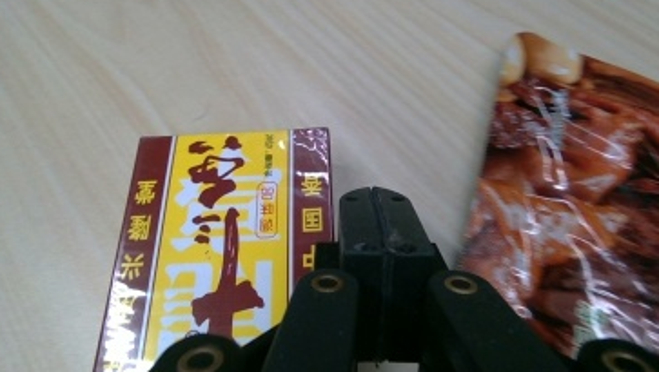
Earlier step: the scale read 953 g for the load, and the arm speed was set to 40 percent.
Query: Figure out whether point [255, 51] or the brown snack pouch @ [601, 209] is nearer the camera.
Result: The brown snack pouch @ [601, 209]
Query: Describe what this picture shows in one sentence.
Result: A black gripper is positioned above a pale wood-grain table, with a yellow and maroon box on the left and a shiny packet with a picture of brown food on the right.
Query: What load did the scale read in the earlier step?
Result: The scale read 953 g.
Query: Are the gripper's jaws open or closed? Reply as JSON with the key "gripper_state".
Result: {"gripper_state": "closed"}
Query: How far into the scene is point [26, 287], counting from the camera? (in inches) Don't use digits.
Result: Five inches
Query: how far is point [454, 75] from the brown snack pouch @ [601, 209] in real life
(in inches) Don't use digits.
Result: Three inches
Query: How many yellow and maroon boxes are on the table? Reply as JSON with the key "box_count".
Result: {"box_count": 1}
